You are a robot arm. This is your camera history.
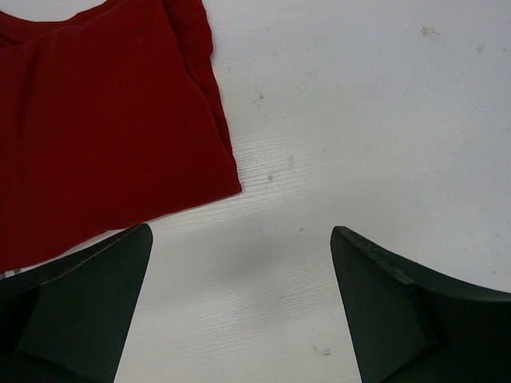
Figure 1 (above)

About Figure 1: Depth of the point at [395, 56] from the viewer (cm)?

32.9

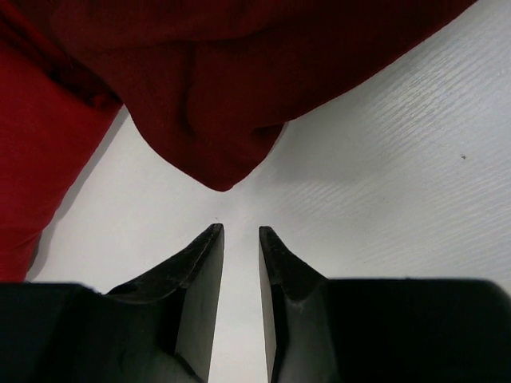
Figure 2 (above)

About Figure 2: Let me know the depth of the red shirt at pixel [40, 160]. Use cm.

16.3

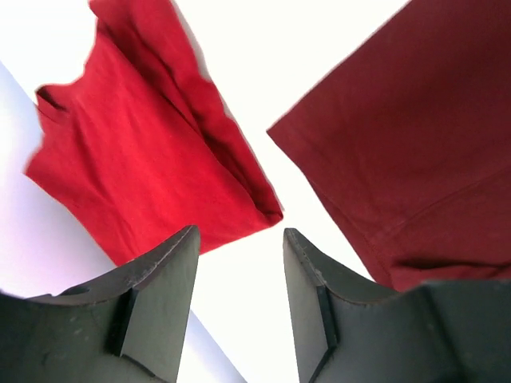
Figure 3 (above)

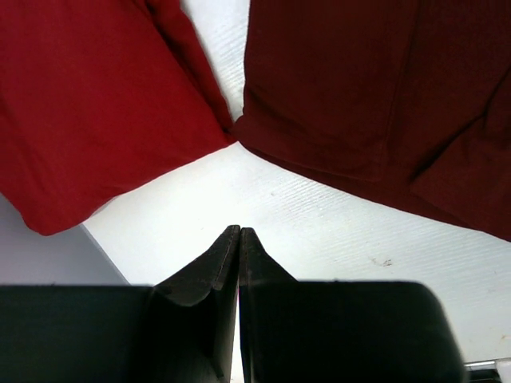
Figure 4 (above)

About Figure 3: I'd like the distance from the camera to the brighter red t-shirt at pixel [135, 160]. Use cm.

27.9

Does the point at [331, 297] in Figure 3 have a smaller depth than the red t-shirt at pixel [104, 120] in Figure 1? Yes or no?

yes

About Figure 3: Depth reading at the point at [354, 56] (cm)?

19.1

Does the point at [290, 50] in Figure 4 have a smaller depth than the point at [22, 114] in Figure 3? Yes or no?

yes

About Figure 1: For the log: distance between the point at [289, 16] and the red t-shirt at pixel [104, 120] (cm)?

21.8

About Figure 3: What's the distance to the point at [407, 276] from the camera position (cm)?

23.3

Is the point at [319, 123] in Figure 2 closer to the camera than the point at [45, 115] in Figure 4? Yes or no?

yes

